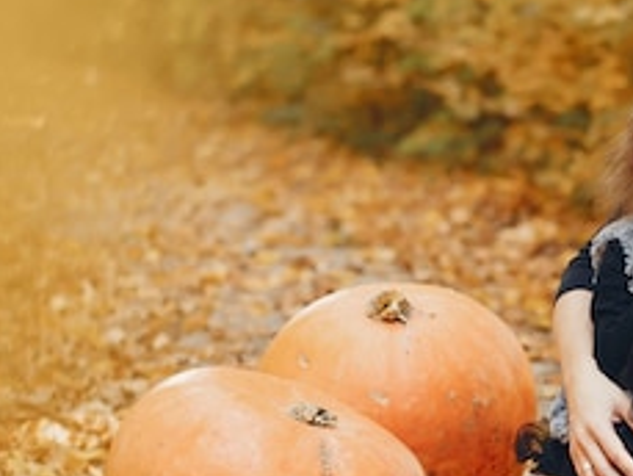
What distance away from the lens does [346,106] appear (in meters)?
10.9

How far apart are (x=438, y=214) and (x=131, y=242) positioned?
171 centimetres

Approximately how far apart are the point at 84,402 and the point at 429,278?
235 cm

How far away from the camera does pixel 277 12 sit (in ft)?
36.3

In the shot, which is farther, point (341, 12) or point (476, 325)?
point (341, 12)

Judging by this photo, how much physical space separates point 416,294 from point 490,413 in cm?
39

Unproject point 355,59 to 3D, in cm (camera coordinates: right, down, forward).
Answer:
(27, -120, 1061)

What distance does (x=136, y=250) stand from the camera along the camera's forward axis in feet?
26.4

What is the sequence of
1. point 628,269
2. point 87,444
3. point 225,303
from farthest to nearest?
point 225,303 → point 87,444 → point 628,269

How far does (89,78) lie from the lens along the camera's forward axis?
13107mm

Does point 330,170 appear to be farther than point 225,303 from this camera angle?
Yes

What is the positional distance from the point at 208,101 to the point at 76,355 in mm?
6351

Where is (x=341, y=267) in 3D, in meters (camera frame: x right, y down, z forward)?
(0.12, 0.14, 7.63)

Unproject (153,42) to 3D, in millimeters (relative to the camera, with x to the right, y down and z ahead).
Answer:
(-1294, -1558, 12868)

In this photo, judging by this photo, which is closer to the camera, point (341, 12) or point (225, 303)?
point (225, 303)

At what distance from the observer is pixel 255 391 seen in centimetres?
368

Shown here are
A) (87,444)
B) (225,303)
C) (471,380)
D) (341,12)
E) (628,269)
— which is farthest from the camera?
(341,12)

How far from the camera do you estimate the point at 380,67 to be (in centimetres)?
1055

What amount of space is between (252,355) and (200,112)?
20.0 ft

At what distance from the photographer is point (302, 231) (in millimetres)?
8467

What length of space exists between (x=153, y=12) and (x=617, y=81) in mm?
5763

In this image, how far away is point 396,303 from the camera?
4.05m

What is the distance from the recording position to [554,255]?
25.7 ft
